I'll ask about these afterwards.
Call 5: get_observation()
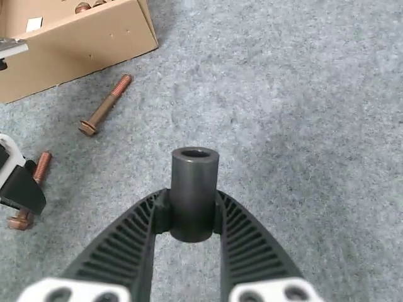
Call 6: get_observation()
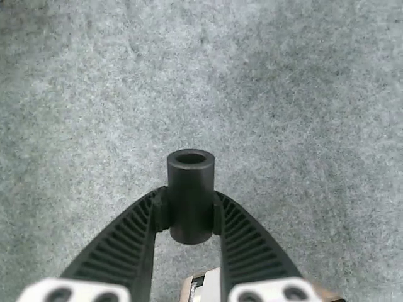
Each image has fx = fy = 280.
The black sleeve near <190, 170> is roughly 0.020 meters across.
